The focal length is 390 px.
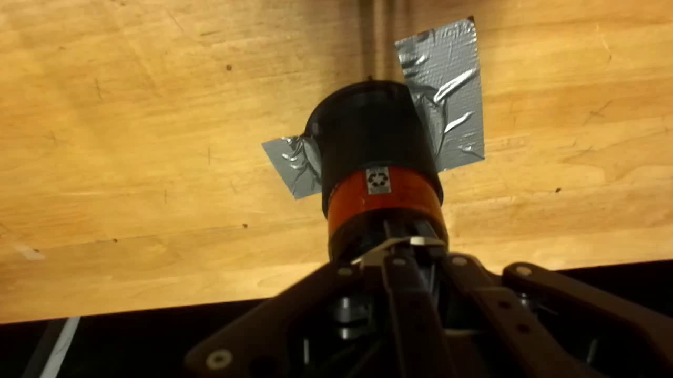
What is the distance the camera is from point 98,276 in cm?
44.5

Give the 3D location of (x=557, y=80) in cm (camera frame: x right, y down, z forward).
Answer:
(15.2, -7.7, 26.8)

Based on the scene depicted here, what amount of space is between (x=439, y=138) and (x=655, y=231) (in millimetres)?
290

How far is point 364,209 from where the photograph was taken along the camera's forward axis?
0.213m

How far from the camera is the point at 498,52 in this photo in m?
0.252

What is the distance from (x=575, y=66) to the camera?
0.856ft

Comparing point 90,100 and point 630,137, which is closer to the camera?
point 90,100

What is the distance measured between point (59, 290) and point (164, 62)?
1.213ft

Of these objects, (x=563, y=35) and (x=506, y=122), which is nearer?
(x=563, y=35)

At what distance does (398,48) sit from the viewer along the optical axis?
0.248 m

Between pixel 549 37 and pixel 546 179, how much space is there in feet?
0.463

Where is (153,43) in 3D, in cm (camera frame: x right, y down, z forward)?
(-11.5, -9.2, 24.1)

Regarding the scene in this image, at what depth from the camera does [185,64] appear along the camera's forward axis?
252 millimetres

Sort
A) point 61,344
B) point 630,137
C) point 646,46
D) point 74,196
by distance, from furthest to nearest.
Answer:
point 61,344
point 74,196
point 630,137
point 646,46

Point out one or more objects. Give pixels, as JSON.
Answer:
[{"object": "rubber band", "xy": [388, 244]}]

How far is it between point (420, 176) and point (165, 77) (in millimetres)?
181

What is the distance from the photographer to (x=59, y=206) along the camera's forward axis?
1.152ft

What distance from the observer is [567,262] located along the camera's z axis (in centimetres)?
45.1
